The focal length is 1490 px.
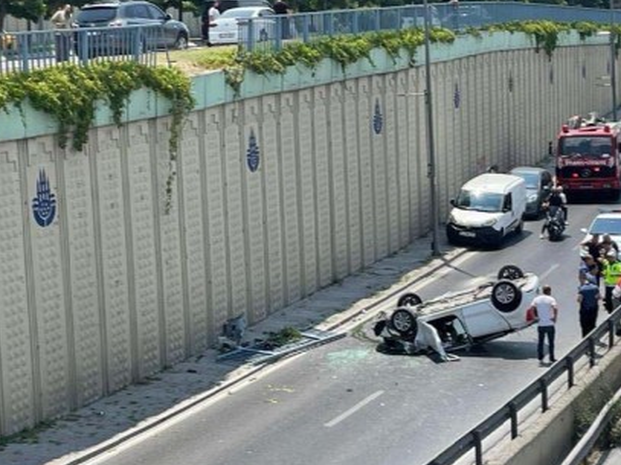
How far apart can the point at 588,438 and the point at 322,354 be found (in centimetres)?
931

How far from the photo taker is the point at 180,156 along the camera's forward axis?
3109 centimetres

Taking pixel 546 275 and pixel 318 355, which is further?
pixel 546 275

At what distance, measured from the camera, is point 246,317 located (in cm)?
3412

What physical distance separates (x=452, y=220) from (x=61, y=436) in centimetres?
2205

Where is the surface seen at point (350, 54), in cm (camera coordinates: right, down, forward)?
(108, -487, 4069)

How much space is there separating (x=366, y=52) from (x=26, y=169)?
17943mm

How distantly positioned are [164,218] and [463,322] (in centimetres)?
645

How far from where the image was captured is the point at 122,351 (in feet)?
94.1

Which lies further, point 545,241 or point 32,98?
point 545,241

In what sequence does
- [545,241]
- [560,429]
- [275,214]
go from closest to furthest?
[560,429] < [275,214] < [545,241]

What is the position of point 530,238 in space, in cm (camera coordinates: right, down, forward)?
(680, 19, 4603)

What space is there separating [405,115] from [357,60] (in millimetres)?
4739

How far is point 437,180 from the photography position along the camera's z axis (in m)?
49.2

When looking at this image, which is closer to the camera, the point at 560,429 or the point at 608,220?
the point at 560,429

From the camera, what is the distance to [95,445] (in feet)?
80.8

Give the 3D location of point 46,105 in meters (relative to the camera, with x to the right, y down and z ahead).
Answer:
(-4.57, -2.20, 26.02)

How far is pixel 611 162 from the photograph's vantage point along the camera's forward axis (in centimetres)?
5173

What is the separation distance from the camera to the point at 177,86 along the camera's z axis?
100 feet

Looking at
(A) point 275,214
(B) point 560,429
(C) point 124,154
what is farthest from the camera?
(A) point 275,214

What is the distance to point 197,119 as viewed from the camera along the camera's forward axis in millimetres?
31979

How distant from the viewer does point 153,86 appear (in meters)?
29.7

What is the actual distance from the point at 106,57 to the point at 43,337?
5897 millimetres
